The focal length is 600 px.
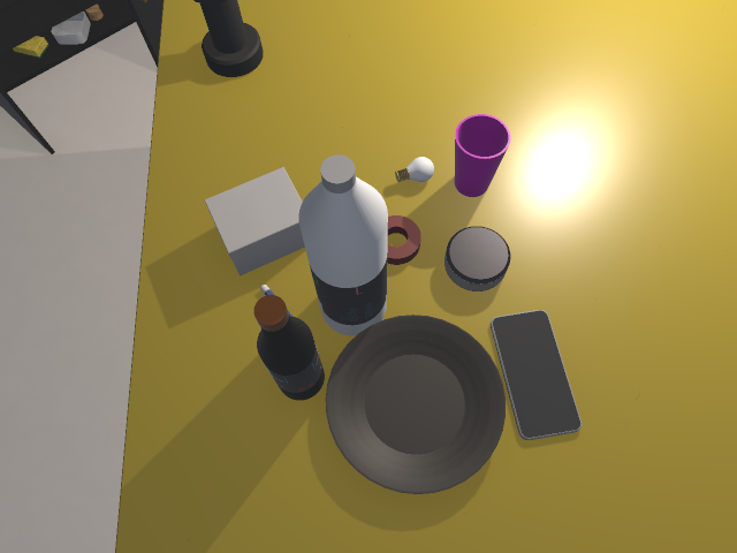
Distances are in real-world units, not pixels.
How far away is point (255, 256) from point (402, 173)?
24.2 cm

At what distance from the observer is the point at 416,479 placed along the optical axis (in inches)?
27.08

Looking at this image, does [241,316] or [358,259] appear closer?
[358,259]

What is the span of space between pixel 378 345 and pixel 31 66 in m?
1.982

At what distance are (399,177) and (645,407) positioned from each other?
0.439 meters

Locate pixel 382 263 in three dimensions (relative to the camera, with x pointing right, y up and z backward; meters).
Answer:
(0.015, 0.014, -0.639)

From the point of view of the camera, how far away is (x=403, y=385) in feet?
2.454

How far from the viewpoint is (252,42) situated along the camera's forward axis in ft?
3.135

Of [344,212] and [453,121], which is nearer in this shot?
[344,212]

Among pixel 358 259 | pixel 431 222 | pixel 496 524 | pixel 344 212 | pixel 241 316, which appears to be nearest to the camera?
pixel 344 212

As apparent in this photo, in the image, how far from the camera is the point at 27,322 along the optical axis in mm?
1717

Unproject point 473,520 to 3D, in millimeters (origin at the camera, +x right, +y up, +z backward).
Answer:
(121, -279, -685)

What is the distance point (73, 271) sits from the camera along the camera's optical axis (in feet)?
5.847

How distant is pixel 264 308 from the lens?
551 millimetres

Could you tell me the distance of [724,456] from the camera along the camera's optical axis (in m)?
0.708

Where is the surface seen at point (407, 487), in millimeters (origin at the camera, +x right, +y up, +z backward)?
(44, -240, -679)

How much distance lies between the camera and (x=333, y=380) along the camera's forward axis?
73.3cm

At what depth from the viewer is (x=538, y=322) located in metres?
0.775

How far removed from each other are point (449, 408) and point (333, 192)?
34.1 cm

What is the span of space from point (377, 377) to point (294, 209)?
0.243 m

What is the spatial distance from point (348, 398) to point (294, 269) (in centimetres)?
19.8

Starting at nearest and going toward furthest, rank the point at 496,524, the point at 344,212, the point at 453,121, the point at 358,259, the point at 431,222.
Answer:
the point at 344,212, the point at 358,259, the point at 496,524, the point at 431,222, the point at 453,121
